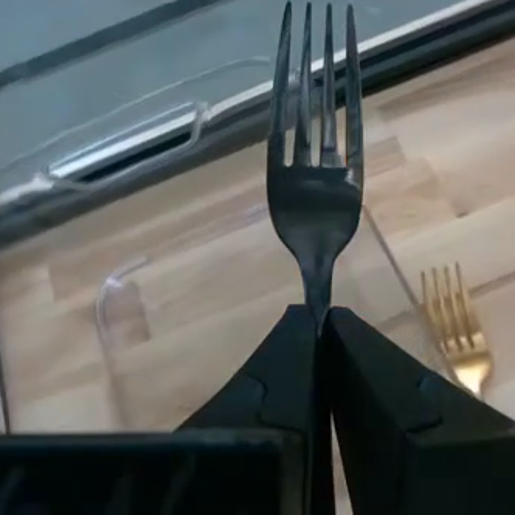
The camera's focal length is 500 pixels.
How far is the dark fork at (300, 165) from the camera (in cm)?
11.1
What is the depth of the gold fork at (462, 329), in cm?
25.0
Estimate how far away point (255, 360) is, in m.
0.078
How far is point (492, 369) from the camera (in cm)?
24.9
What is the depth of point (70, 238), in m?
0.321
